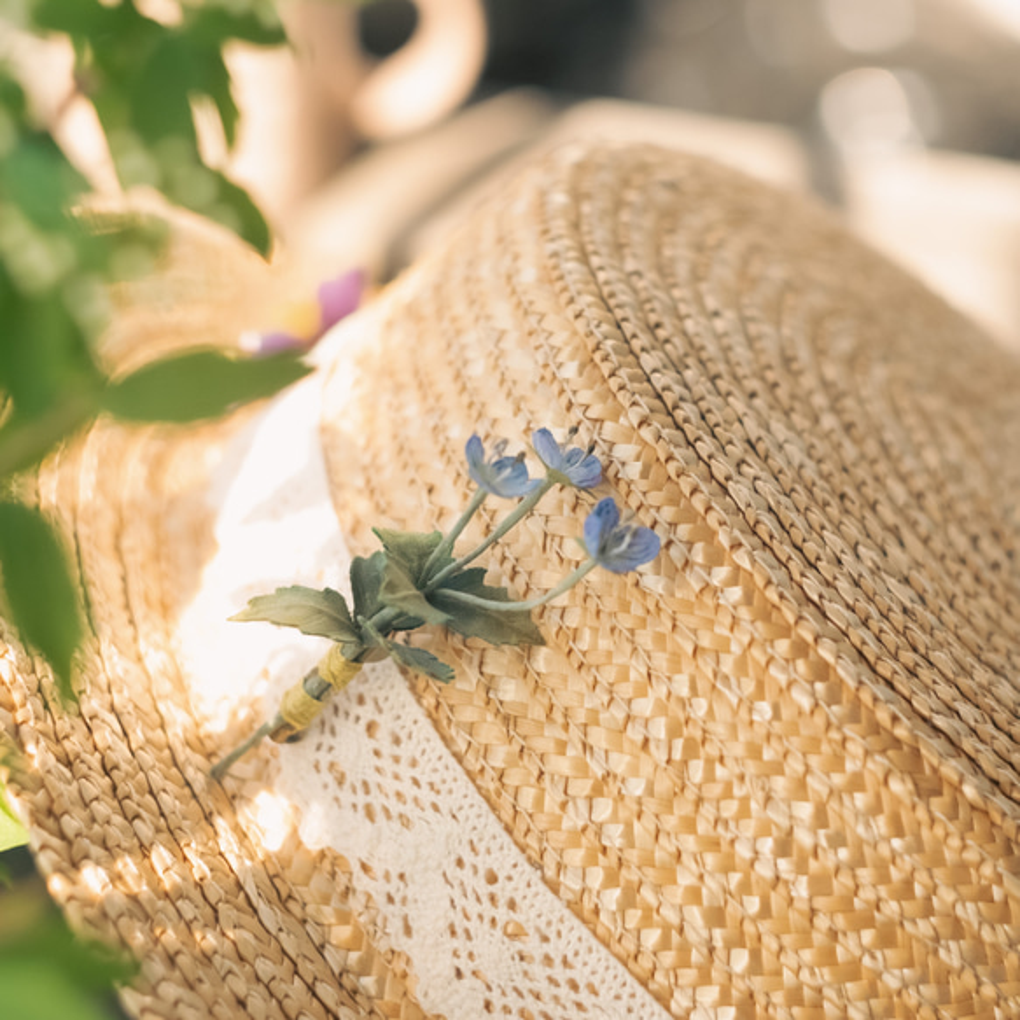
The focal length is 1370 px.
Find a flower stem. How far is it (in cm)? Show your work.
Pixel: (530, 600)
Edge pixels: (447, 595), (597, 564)
Apparent size = sqrt((597 - 447)^2 + (595 - 564)^2) = 153 px
True size: about 2.5 cm
Depth = focal length * true size / apparent size = 1370 * 2.5 / 153 = 22.4 cm
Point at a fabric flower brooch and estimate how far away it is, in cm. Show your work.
Pixel: (440, 583)
Edge pixels: (212, 772), (600, 478)
Apparent size = sqrt((600 - 212)^2 + (772 - 478)^2) = 487 px
True size: about 8.4 cm
Depth = focal length * true size / apparent size = 1370 * 8.4 / 487 = 23.6 cm
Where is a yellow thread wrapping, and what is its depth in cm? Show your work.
Pixel: (310, 705)
Edge pixels: (286, 721), (347, 660)
Apparent size = sqrt((347 - 286)^2 + (721 - 660)^2) = 86 px
True size: about 1.6 cm
Depth = focal length * true size / apparent size = 1370 * 1.6 / 86 = 25.5 cm
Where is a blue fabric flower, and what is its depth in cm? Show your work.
Pixel: (618, 539)
Edge pixels: (588, 518), (648, 562)
Apparent size = sqrt((648 - 588)^2 + (562 - 518)^2) = 74 px
True size: about 1.2 cm
Depth = focal length * true size / apparent size = 1370 * 1.2 / 74 = 22.2 cm
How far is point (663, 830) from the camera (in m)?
0.241
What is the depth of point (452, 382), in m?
0.277
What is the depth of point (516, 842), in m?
0.247
